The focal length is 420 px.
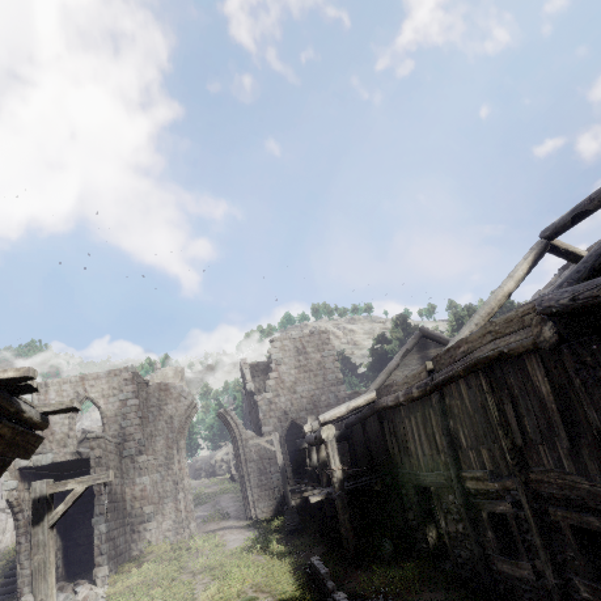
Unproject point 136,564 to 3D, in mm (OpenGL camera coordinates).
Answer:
(-8049, -13032, -19023)

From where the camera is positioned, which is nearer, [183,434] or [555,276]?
[183,434]

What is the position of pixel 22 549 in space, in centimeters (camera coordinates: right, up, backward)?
(-1196, -1074, -1653)

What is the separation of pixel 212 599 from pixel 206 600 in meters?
0.21

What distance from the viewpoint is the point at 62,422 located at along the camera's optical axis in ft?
76.7

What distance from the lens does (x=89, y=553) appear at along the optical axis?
819 inches

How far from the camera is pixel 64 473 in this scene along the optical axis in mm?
22255

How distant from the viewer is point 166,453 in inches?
945

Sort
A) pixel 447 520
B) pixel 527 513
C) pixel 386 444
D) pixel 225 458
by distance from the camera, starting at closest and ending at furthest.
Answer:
pixel 527 513 → pixel 447 520 → pixel 386 444 → pixel 225 458

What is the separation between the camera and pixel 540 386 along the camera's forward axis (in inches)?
292

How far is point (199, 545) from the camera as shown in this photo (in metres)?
18.6

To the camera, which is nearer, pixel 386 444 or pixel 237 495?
pixel 386 444

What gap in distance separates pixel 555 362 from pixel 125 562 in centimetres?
2183

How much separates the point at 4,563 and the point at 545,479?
4511cm

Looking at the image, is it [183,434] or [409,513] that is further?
[183,434]

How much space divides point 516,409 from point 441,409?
2.82 m

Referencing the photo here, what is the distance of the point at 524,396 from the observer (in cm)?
780

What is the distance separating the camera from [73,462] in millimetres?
19496

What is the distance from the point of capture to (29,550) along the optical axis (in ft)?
54.7

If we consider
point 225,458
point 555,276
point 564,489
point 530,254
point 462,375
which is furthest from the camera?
point 225,458

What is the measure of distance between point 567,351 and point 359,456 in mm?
13731

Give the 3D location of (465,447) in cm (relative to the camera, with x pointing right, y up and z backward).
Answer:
(392, -356, -988)

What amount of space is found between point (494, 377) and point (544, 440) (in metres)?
1.56
